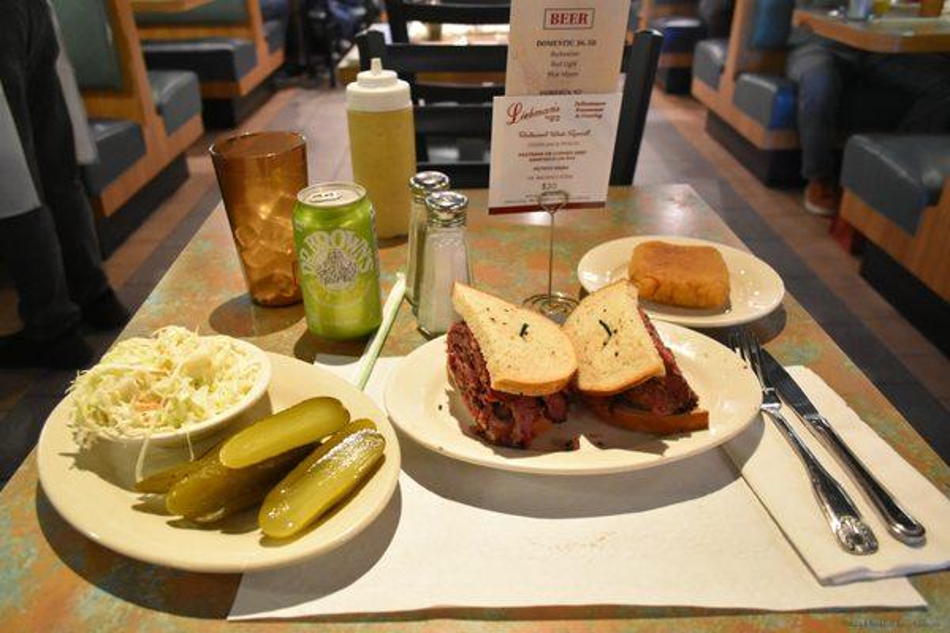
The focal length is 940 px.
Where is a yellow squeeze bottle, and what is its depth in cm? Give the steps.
Location: (382, 144)
Endpoints: (374, 57), (393, 236)
Size in pixels = √((393 - 374)² + (236 - 57)²) = 180 px
Real size ≈ 16.7 cm
Distance = focal length × real size / size in pixels = 940 × 16.7 / 180 = 87.2 cm
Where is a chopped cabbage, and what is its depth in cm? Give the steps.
Location: (160, 385)
Endpoints: (73, 410), (255, 360)
Size in pixels = √((255 - 73)² + (410 - 360)²) = 189 px
Real size ≈ 12.4 cm
Distance = focal length × real size / size in pixels = 940 × 12.4 / 189 = 61.7 cm
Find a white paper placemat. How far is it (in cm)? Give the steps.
Location: (558, 543)
Endpoints: (244, 576), (904, 581)
Size in pixels = √((904 - 244)² + (581 - 576)²) = 660 px
Real size ≈ 38.9 cm
Distance = focal length × real size / size in pixels = 940 × 38.9 / 660 = 55.4 cm
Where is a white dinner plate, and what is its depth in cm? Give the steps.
Location: (596, 437)
Endpoints: (393, 421), (757, 409)
Size in pixels = √((757 - 393)² + (421 - 409)²) = 364 px
Real size ≈ 24.3 cm
Distance = focal length × real size / size in pixels = 940 × 24.3 / 364 = 62.8 cm
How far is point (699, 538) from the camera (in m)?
0.561
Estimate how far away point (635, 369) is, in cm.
61.7
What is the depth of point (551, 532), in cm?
57.0
